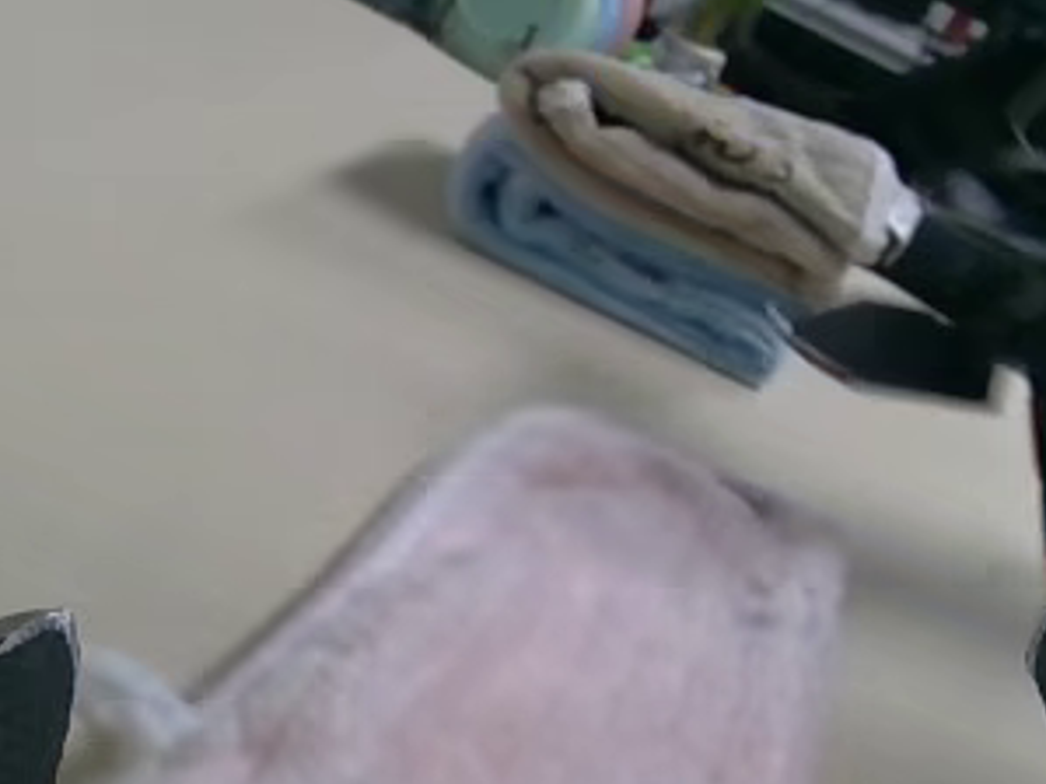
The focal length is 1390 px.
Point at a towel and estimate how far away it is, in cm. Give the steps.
Pixel: (533, 225)
Endpoints: (455, 163), (777, 360)
Apparent size = sqrt((777 - 455)**2 + (360 - 163)**2) = 377 px
Real size ~ 15.2 cm
Distance = focal length * real size / apparent size = 1390 * 15.2 / 377 = 56.0 cm
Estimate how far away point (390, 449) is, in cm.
38.2
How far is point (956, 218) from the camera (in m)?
0.42
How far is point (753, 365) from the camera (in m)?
0.56
